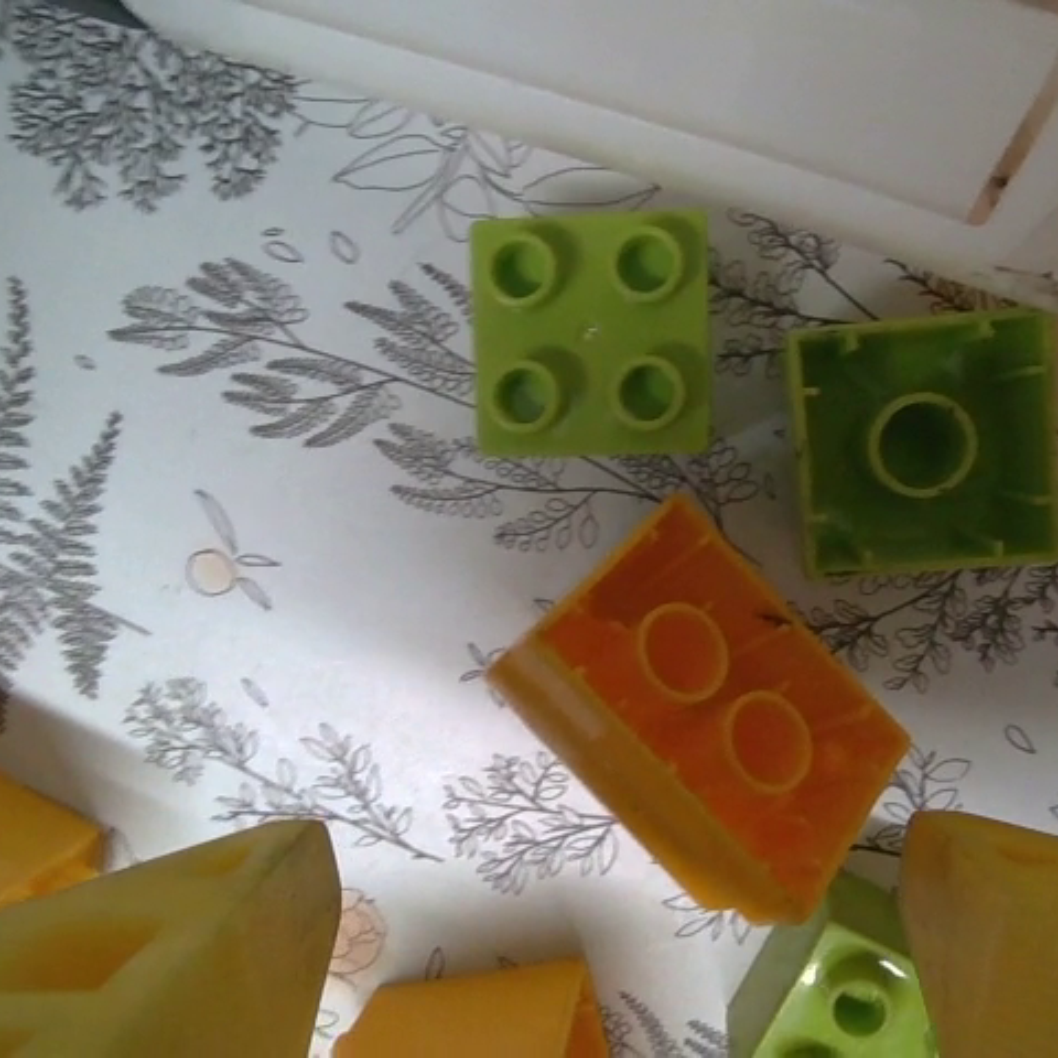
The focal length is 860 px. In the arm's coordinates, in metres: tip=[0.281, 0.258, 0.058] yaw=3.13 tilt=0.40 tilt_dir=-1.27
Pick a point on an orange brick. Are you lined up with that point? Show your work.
Orange brick: pixel (677, 684)
Where the gripper would land: (631, 809)
Error right in the picture ≈ 0.006 m
Error up in the picture ≈ 0.015 m
Picture right, in the arm's axes = (cos(yaw), sin(yaw)) = (cos(3.13), sin(3.13)) = (-1.000, 0.012)
Picture up, in the arm's axes = (-sin(yaw), cos(yaw)) = (-0.012, -1.000)
Move = error right × picture right + error up × picture up = 0.006 × (-1.000, 0.012) + 0.015 × (-0.012, -1.000) = (-0.006, -0.015) m
Goal = tip + move = (0.281, 0.258) + (-0.006, -0.015) = (0.275, 0.243) m
Length of the move = √((-0.006)² + (-0.015)²) = 0.016 m
Lined up (within 0.02 m)? 0.016 < 0.02, so yes
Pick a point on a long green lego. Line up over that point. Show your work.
Long green lego: pixel (829, 990)
Where the gripper would land: (631, 809)
Error right in the picture ≈ 0.026 m
Error up in the picture ≈ -0.030 m
Picture right, in the arm's axes = (cos(yaw), sin(yaw)) = (cos(3.13), sin(3.13)) = (-1.000, 0.012)
Picture up, in the arm's axes = (-sin(yaw), cos(yaw)) = (-0.012, -1.000)
Move = error right × picture right + error up × picture up = 0.026 × (-1.000, 0.012) + (-0.030) × (-0.012, -1.000) = (-0.026, 0.030) m
Goal = tip + move = (0.281, 0.258) + (-0.026, 0.030) = (0.255, 0.288) m
Length of the move = √((-0.026)² + 0.030²) = 0.040 m
Lined up to begin with (within 0.02 m)? 0.040 ≥ 0.02, so no
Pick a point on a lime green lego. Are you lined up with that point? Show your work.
Lime green lego: pixel (589, 298)
Where the gripper would land: (631, 809)
Error right in the picture ≈ -0.005 m
Error up in the picture ≈ 0.064 m
Picture right, in the arm's axes = (cos(yaw), sin(yaw)) = (cos(3.13), sin(3.13)) = (-1.000, 0.012)
Picture up, in the arm's axes = (-sin(yaw), cos(yaw)) = (-0.012, -1.000)
Move = error right × picture right + error up × picture up = -0.005 × (-1.000, 0.012) + 0.064 × (-0.012, -1.000) = (0.004, -0.064) m
Goal = tip + move = (0.281, 0.258) + (0.004, -0.064) = (0.285, 0.194) m
Length of the move = √(0.004² + (-0.064)²) = 0.064 m
Lined up (within 0.02 m)? 0.064 ≥ 0.02, so no
